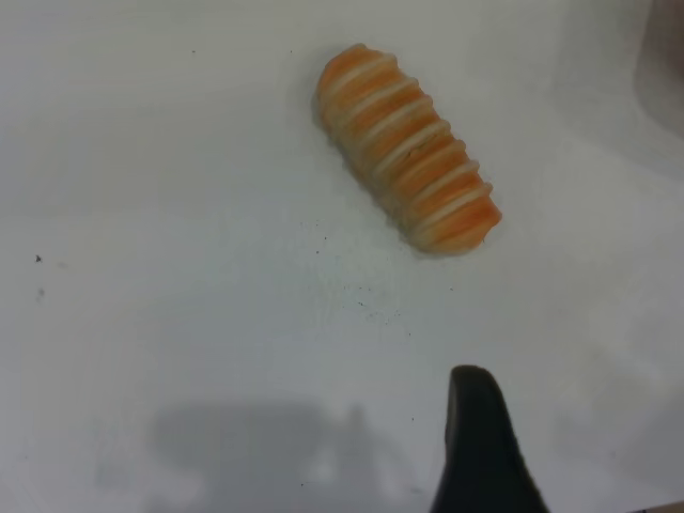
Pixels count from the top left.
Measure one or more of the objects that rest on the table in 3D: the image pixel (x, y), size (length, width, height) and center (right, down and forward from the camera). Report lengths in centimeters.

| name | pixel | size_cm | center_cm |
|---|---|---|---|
| orange ridged pastry | [390, 133] | [14.2, 5.8, 4.2] | [3.8, -6.3, 40.9] |

